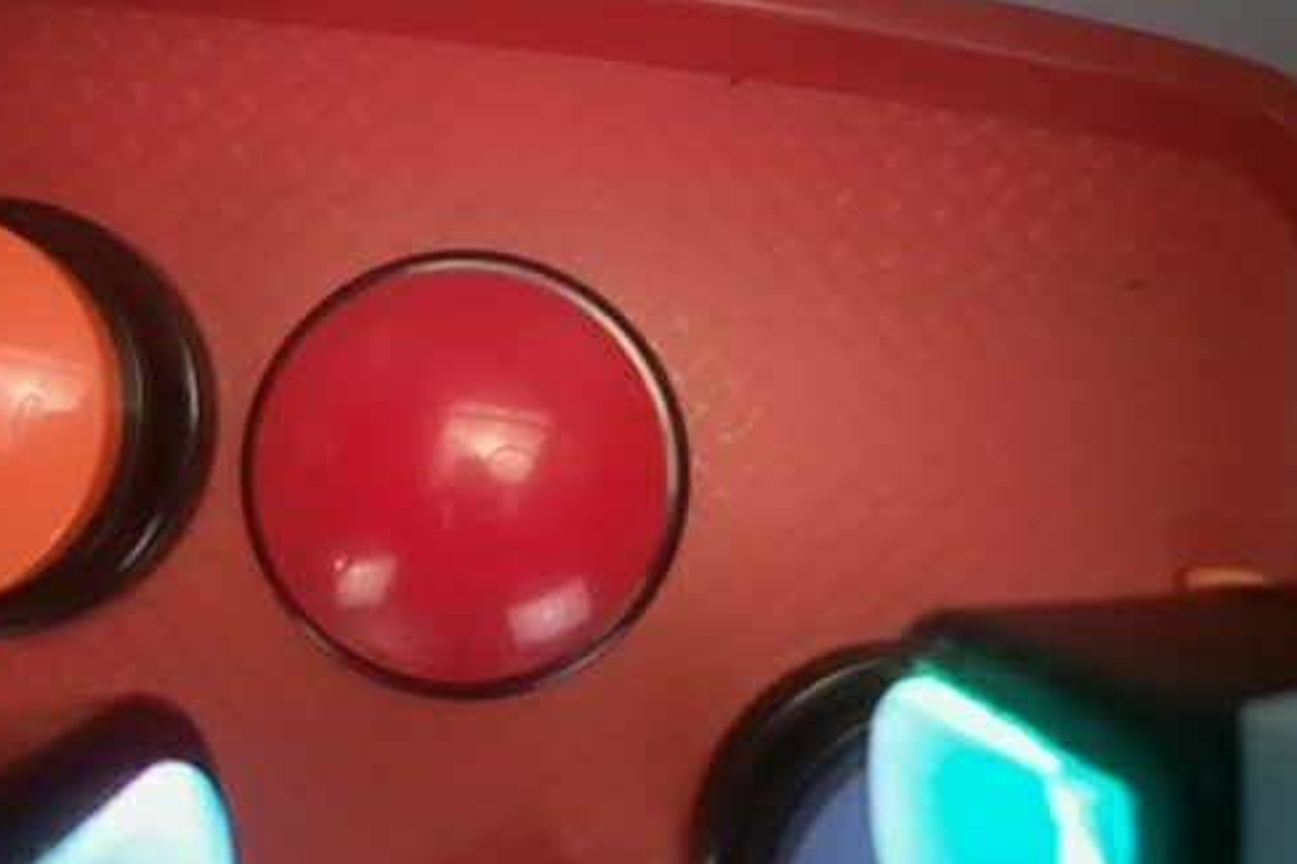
**Question:** How much jaw opening does the red button require? Tell me briefly.
**Answer:** I'd say 7 cm.

